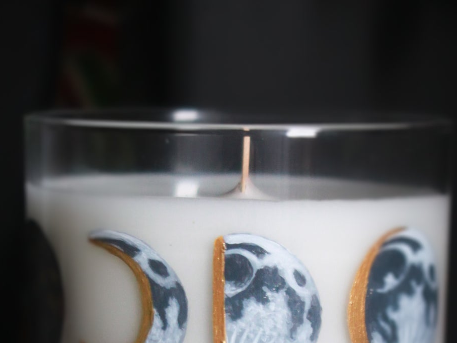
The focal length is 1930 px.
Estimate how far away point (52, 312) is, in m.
0.378
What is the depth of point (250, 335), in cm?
35.5
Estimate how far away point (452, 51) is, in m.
0.417
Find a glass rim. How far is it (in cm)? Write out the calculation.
Pixel: (242, 122)
Endpoints: (24, 116), (453, 128)
Size in the image = sqrt((453 - 24)^2 + (128 - 116)^2) = 429 px
Real size ≈ 8.7 cm
Distance from the camera = focal length * real size / size in the image = 1930 * 8.7 / 429 = 39.1 cm
